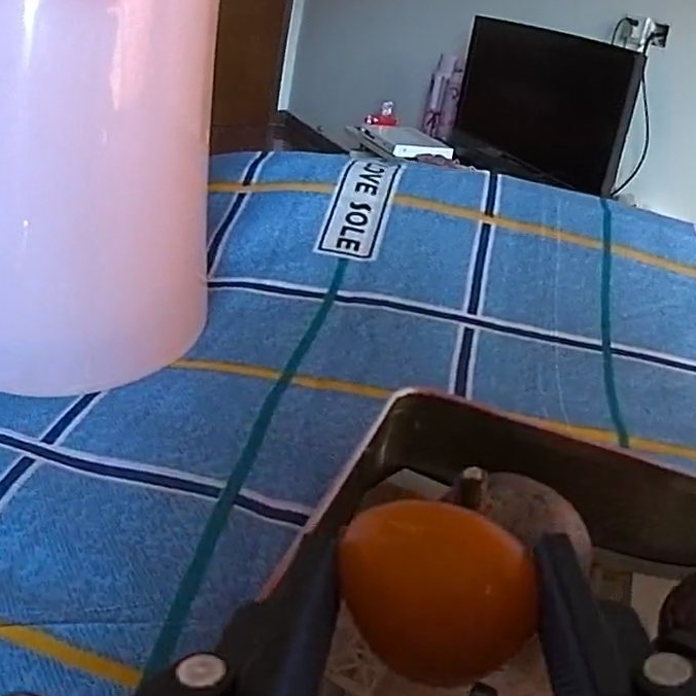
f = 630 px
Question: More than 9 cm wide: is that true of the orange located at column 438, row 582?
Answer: nope

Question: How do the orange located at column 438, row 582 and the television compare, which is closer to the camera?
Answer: the orange

